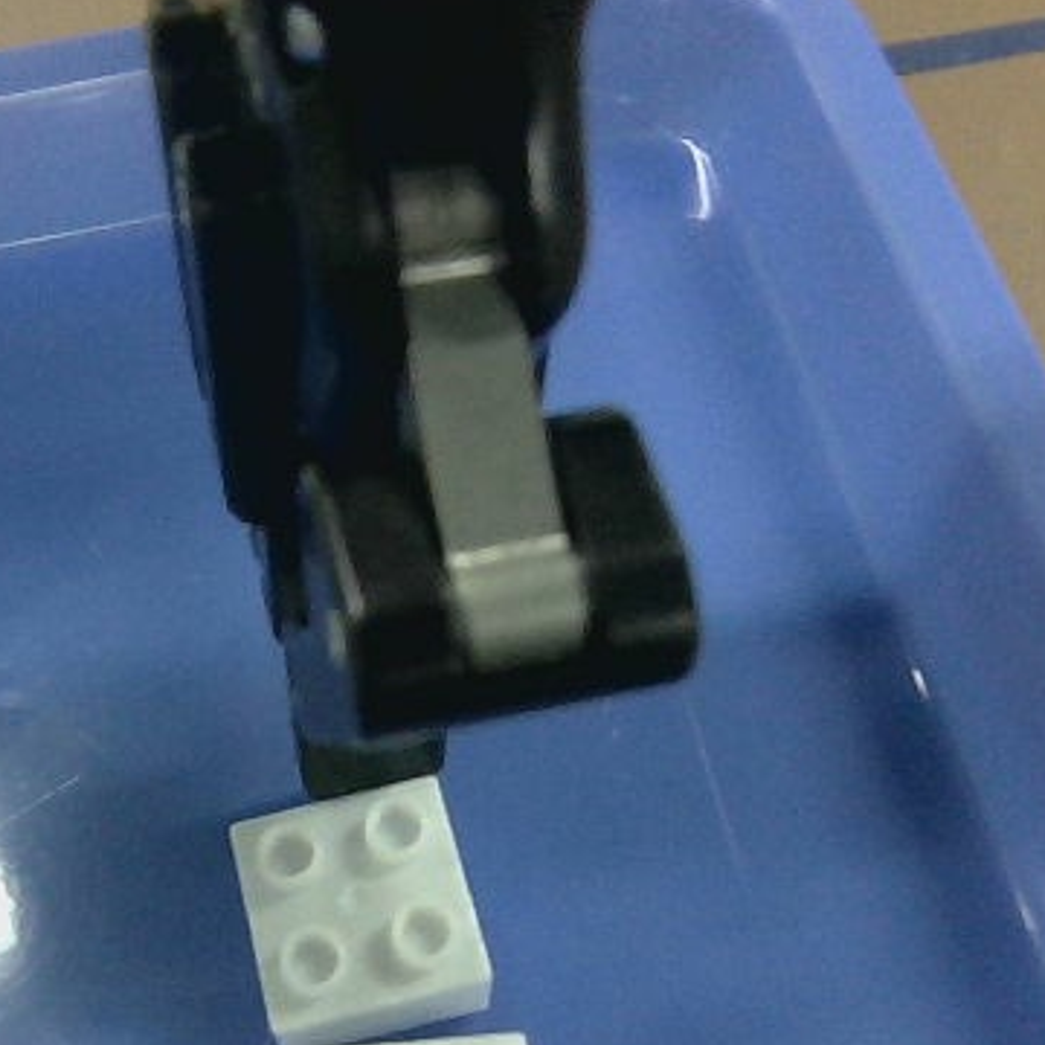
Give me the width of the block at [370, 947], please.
The block at [370, 947]: about 3.2 cm.
